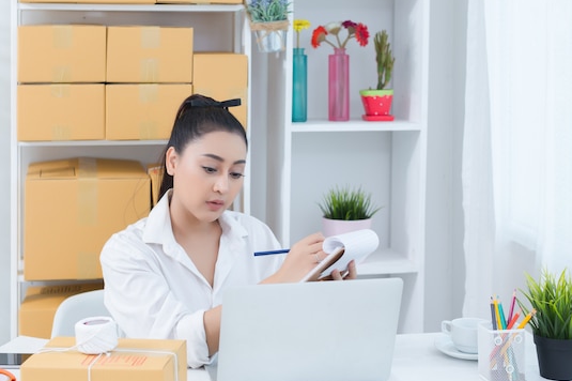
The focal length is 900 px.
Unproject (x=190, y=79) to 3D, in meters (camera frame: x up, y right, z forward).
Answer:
(0.33, -0.29, 2.73)

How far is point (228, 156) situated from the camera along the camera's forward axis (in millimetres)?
2134

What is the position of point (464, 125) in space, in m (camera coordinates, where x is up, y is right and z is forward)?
(0.21, 0.58, 2.91)

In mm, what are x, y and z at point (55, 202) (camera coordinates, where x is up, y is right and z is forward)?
(-36, -684, 2681)

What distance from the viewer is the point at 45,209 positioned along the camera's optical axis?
268cm

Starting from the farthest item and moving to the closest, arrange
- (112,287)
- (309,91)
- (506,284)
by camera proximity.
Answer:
(309,91), (506,284), (112,287)

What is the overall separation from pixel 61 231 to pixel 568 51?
1.52 meters

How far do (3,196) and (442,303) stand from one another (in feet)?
5.31

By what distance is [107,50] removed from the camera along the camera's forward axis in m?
2.68

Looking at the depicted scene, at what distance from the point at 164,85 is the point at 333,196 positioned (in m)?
0.68

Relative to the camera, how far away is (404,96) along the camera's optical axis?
10.1 feet

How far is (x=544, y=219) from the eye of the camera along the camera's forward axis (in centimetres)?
230

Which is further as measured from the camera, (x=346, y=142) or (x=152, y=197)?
(x=346, y=142)

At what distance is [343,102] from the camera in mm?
3022

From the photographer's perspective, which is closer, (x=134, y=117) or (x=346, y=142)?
(x=134, y=117)

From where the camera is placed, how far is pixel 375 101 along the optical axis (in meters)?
2.99

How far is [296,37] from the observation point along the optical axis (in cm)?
313

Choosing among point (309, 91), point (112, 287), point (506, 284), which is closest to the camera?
point (112, 287)

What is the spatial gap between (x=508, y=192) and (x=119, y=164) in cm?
124

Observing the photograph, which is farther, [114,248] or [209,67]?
[209,67]

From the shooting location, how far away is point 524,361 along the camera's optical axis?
1708 mm

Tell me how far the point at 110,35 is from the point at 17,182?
0.53m

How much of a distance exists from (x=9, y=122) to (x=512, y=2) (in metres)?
1.69
